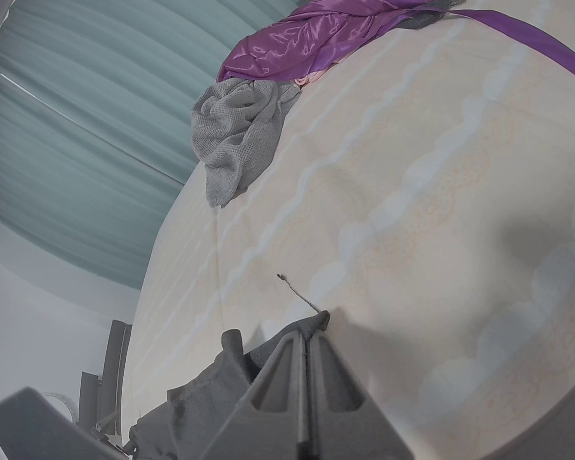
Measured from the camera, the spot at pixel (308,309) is 11.1 cm away.
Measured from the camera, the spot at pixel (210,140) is 25.9 cm away.
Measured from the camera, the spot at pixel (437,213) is 7.7 cm away.
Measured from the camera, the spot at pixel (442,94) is 9.3 cm away.
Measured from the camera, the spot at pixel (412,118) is 10.6 cm away.
